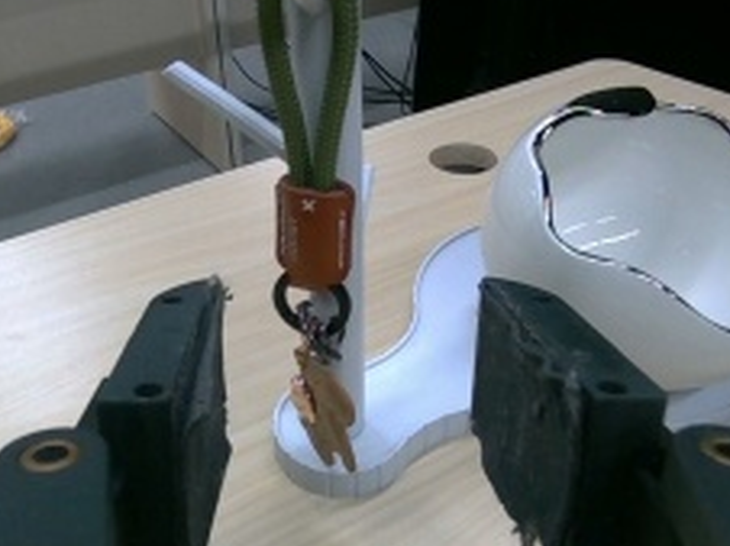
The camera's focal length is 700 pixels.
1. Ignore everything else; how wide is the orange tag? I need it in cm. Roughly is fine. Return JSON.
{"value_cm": 2}
